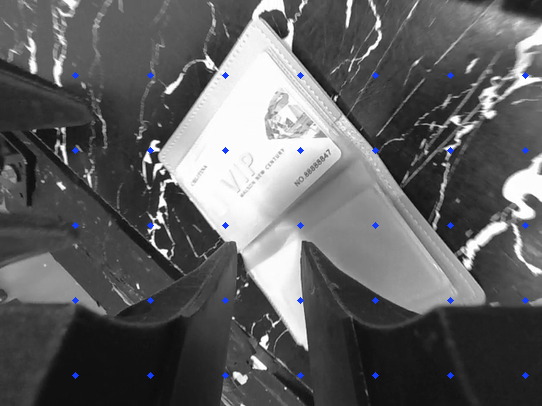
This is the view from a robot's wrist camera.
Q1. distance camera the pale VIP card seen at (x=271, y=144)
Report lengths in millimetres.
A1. roughly 164 mm

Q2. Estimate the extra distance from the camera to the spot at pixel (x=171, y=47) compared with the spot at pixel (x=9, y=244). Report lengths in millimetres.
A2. roughly 67 mm

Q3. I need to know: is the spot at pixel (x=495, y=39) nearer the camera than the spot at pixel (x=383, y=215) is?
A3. yes

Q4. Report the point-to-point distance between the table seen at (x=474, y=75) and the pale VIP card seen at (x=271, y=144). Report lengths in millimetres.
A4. roughly 88 mm

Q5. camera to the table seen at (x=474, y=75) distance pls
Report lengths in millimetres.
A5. roughly 120 mm

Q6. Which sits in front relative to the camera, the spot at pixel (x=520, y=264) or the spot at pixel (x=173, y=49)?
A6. the spot at pixel (x=520, y=264)

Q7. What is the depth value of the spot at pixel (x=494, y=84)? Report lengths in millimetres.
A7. roughly 118 mm

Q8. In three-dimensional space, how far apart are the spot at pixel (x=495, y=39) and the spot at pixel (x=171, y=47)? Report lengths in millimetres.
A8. roughly 156 mm

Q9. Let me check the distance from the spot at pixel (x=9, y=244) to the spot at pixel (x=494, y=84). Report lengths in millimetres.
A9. roughly 185 mm

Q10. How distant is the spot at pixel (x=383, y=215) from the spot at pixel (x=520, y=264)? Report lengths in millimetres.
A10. roughly 56 mm

